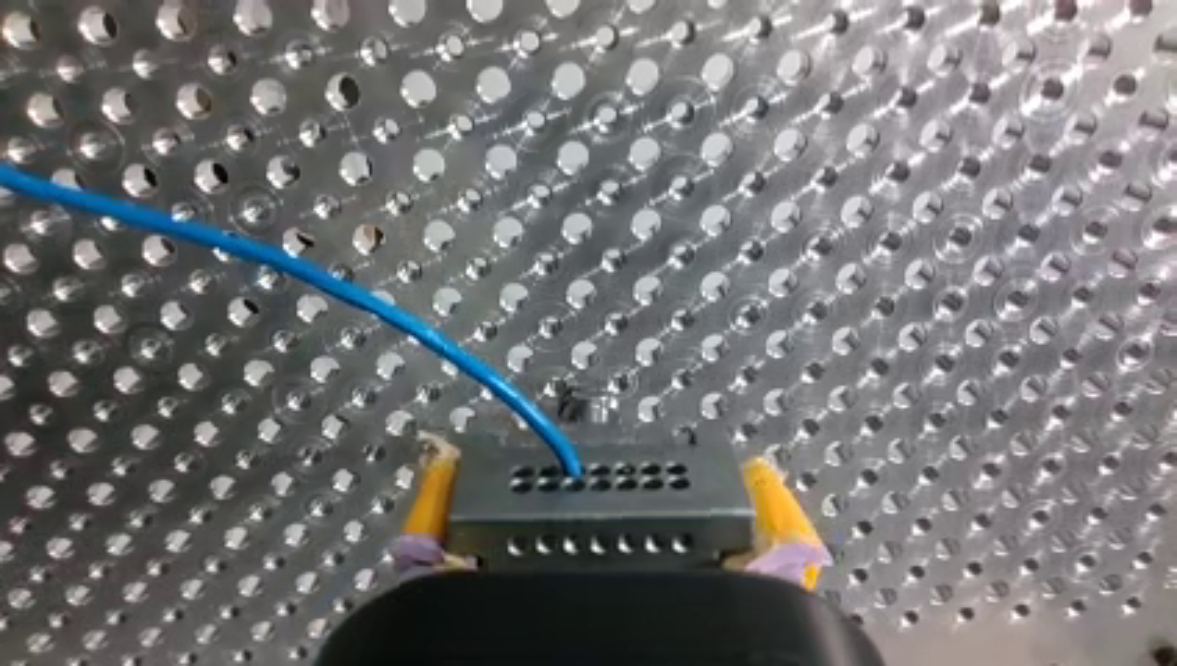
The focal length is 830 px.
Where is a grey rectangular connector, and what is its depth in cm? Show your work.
Location: (612, 534)
Edges: (445, 505), (748, 505)
Size in the image = 748 − 445 = 303 px
Actual size ≈ 4.2 cm
Depth = focal length × actual size / size in the image = 830 × 4.2 / 303 = 11.5 cm
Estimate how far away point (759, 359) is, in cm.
25.9
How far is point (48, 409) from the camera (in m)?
0.261
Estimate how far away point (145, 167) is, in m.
0.232
